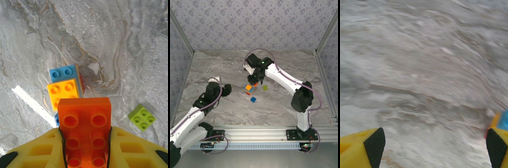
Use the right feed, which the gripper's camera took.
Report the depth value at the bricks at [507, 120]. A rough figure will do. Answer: 193 mm
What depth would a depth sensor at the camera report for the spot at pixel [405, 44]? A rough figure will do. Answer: 330 mm
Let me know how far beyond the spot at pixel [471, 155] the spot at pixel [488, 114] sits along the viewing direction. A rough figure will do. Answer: 44 mm
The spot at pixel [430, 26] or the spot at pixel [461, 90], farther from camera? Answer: The spot at pixel [430, 26]
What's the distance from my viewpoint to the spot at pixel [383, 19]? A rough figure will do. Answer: 358 mm
